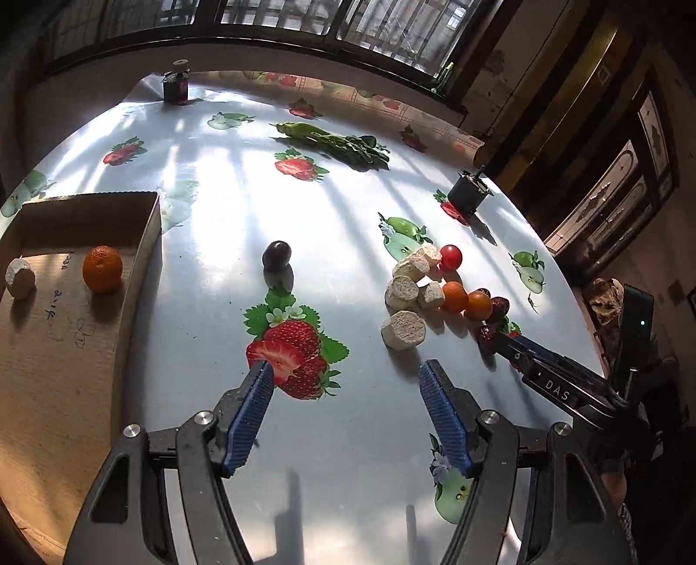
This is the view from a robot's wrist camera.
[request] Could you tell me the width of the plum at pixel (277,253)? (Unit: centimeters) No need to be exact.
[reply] 3 centimeters
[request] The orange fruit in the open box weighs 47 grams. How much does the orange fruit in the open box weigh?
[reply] 47 grams
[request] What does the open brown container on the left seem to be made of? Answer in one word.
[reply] Cardboard
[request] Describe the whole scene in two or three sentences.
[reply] A gripper with two blue-padded fingers reaches over a table with a fruit-patterned cover, and another gripper reaches in from the right. Pale chunky pieces and small round red, orange and dark items are clustered right of centre, with a dark round item by itself and a bunch of leafy greens further back. An open box on the left holds an orange fruit and a pale piece, and windows let in light behind the table.
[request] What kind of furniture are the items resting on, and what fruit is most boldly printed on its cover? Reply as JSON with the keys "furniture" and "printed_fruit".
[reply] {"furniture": "table", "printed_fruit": "strawberry"}
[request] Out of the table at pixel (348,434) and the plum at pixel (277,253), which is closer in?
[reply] The table
